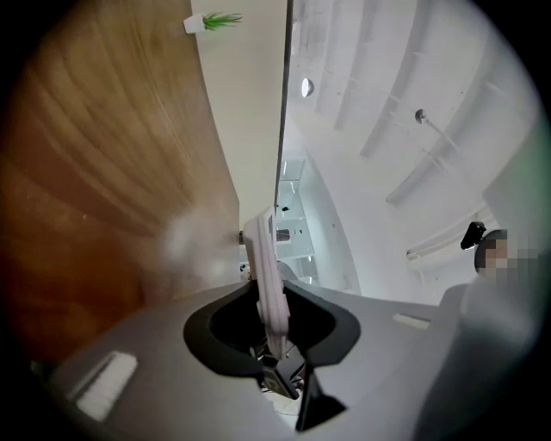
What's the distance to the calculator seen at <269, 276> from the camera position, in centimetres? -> 9 cm
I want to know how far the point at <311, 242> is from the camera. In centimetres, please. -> 393 cm
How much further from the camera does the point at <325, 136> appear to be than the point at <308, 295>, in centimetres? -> 313 cm
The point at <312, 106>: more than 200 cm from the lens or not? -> yep
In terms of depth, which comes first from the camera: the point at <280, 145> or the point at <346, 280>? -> the point at <280, 145>
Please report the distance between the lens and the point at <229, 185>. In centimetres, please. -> 62 cm
